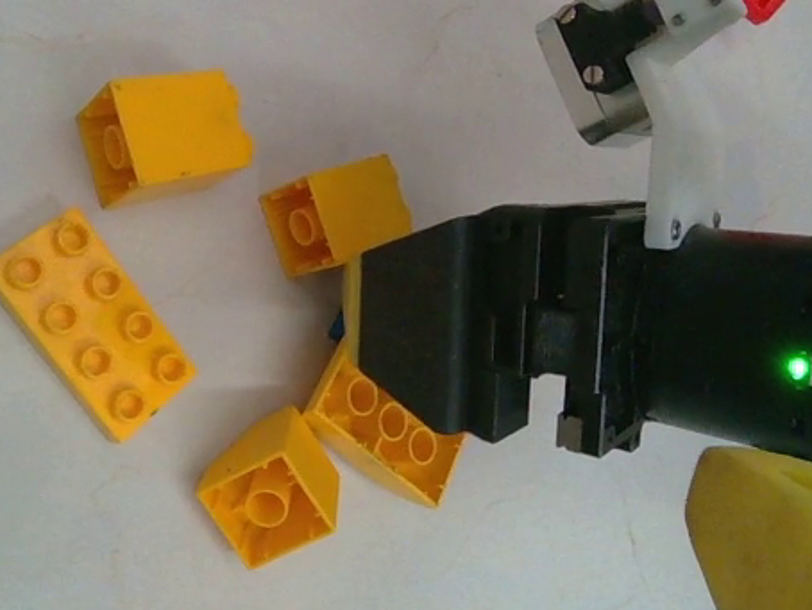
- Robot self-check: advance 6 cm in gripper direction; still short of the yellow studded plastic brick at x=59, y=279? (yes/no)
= Yes.
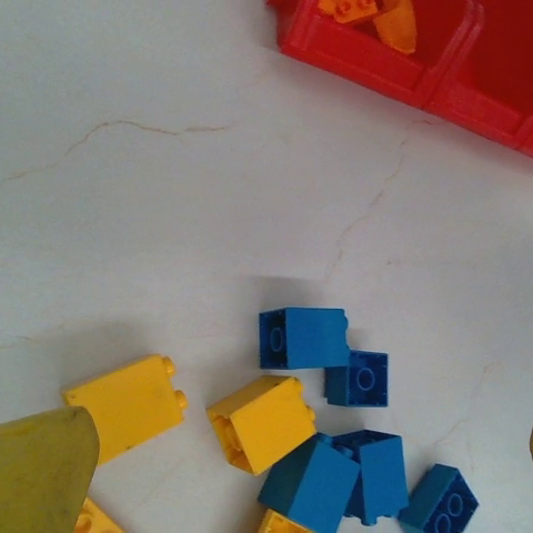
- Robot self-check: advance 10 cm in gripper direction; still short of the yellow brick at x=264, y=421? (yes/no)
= No.
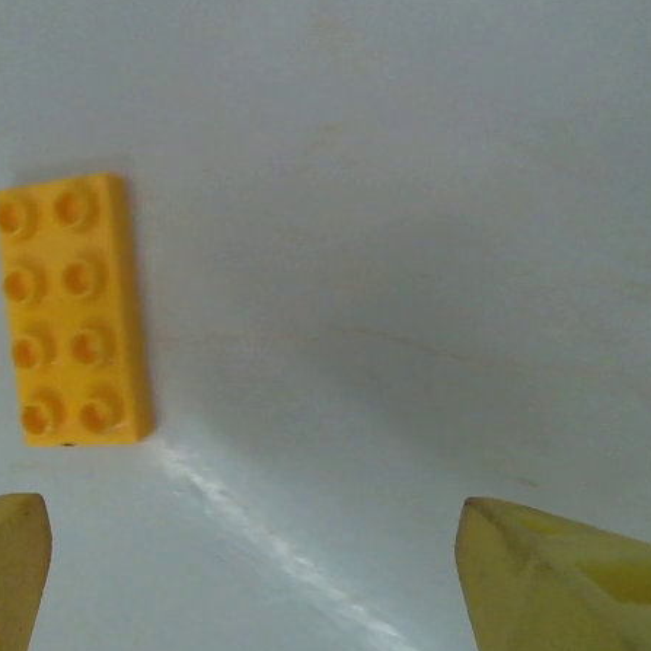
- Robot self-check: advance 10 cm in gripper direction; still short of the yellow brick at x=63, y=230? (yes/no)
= No.
